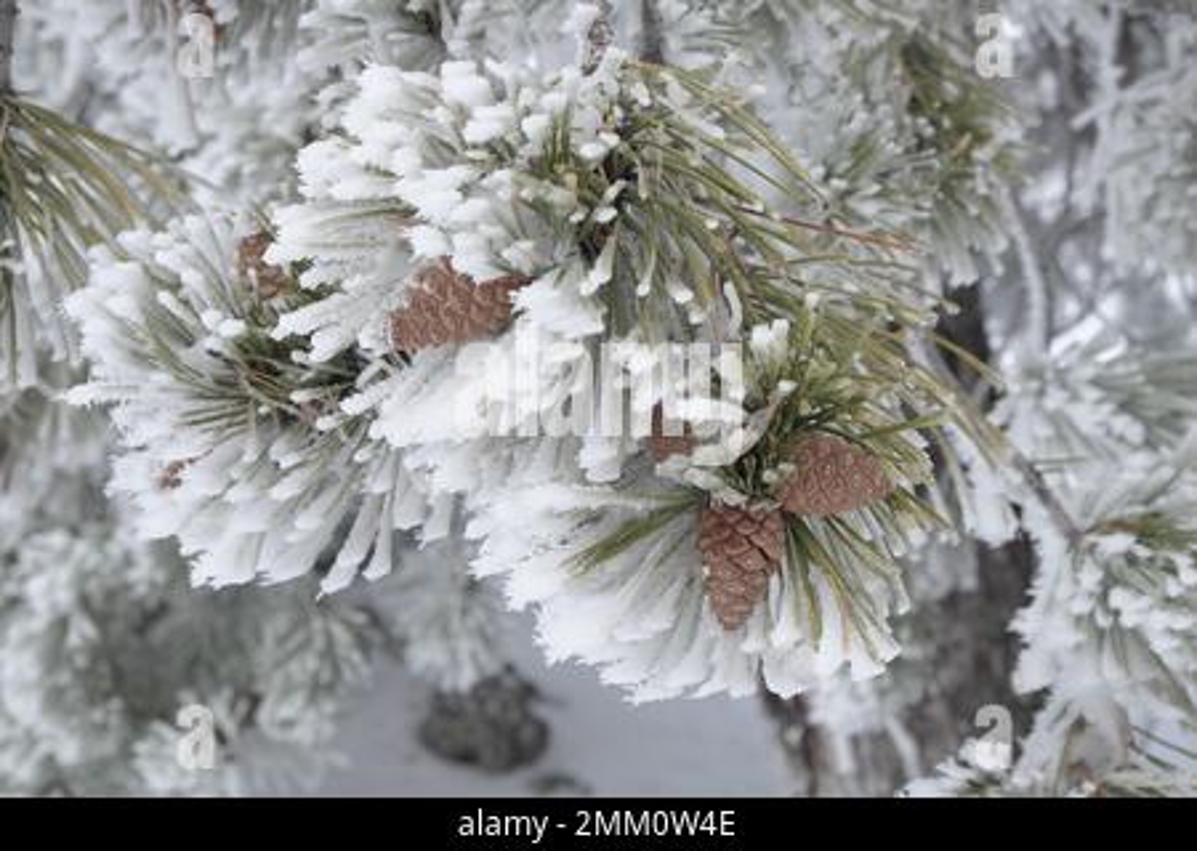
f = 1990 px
* **length estimate for the pine cone at (450, 309):** 6 cm
* **the pine cone at (450, 309)_width:** 3 cm
